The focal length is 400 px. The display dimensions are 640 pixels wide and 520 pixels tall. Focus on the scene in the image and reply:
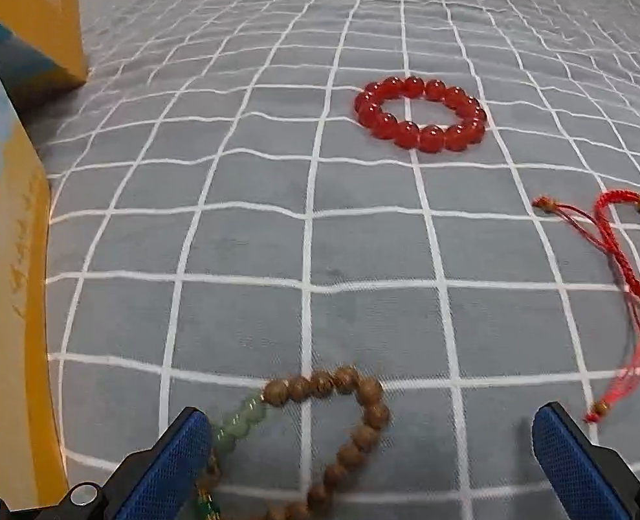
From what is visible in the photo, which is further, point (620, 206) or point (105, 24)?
point (105, 24)

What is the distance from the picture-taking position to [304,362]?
0.127m

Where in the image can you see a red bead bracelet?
(420, 114)

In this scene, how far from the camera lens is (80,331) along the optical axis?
137 mm

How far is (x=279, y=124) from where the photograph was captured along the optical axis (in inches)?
8.24

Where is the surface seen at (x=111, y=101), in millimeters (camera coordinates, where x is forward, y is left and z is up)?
(255, 160, 122)

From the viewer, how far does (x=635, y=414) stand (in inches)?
4.05

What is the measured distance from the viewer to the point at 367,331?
132mm

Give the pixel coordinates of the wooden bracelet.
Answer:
(310, 454)

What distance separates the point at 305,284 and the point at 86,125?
21.4 centimetres

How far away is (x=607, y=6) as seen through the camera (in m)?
0.474

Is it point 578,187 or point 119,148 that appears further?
point 119,148

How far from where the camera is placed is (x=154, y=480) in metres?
0.074

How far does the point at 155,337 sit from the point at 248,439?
5.0 cm

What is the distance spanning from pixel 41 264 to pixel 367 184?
16.2 centimetres

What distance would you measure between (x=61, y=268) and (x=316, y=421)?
0.135 m

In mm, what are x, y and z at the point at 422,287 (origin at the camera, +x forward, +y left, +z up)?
(141, -37, -10)

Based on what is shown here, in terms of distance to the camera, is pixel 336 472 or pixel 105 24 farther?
pixel 105 24

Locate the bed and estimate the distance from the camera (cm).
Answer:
(245, 267), 15.0 cm

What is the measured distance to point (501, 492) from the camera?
0.321 feet
